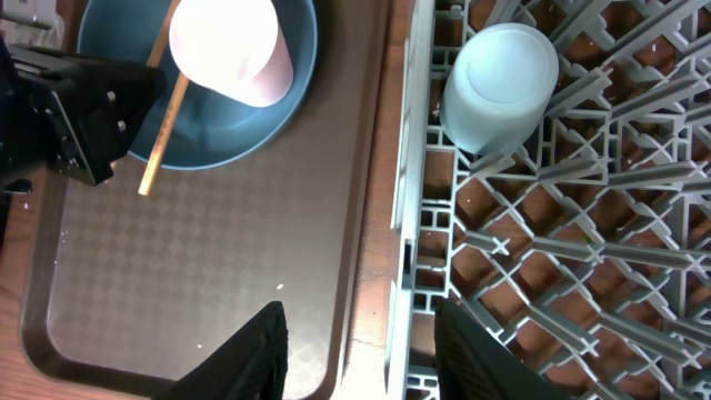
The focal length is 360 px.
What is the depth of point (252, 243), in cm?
31.9
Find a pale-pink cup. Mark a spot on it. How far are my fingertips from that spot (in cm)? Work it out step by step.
Where the fingertips would meet: pixel (351, 330), depth ≈ 9.5 cm
Pale-pink cup: pixel (228, 45), depth ≈ 24.0 cm
Forward = object depth - fingertip depth = 24.0 - 9.5 = 14.5 cm
Right of the fingertips ≈ -8.3 cm
Down from the fingertips ≈ -13.7 cm
Total distance = √(forward² + right² + down²) = √(14.5² + (-8.3)² + (-13.7)²) = 21.6 cm
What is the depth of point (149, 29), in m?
0.329
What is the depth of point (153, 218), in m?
0.330
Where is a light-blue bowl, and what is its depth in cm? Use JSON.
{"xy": [223, 128], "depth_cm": 32.6}
